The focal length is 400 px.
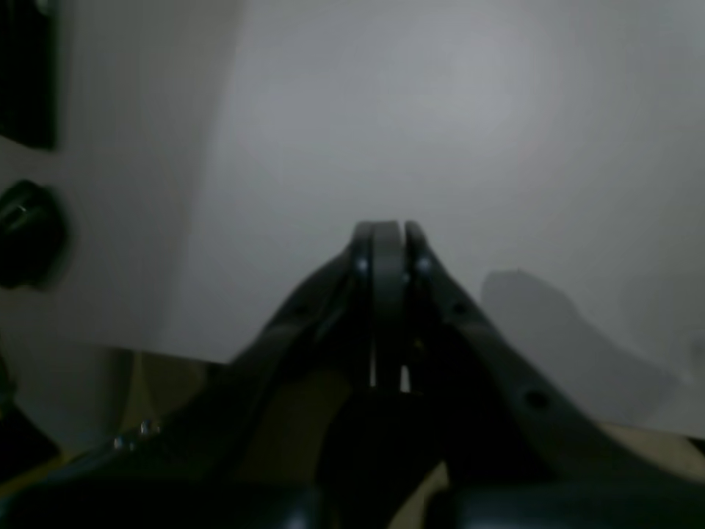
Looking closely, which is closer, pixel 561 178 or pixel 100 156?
pixel 561 178

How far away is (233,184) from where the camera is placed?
253mm

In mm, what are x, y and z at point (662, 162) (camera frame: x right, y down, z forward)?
(111, -37, 134)

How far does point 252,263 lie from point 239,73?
110mm

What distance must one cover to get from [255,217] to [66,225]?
0.220 meters

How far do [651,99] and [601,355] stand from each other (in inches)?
3.85

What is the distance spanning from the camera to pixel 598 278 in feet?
0.494

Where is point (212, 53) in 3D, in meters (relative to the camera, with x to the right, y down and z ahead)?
(-0.082, -0.125, 0.244)

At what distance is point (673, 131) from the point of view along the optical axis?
0.131 m

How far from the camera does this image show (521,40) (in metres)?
0.153

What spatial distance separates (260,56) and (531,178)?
0.532ft

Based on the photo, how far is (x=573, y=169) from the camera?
0.493 feet

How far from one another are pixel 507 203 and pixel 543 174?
0.018 metres

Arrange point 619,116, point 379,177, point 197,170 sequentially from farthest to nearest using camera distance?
1. point 197,170
2. point 379,177
3. point 619,116

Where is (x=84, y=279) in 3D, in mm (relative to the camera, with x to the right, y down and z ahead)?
(-227, 13, 358)

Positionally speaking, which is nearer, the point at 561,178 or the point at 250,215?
the point at 561,178

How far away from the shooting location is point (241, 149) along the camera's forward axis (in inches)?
9.69

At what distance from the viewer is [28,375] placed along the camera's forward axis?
93.9 cm

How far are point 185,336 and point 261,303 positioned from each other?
8.0 cm

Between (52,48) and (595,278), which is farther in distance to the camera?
(52,48)

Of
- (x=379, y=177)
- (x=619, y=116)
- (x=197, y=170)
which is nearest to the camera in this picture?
(x=619, y=116)

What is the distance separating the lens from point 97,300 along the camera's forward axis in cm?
35.2

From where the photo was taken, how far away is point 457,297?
8.8cm
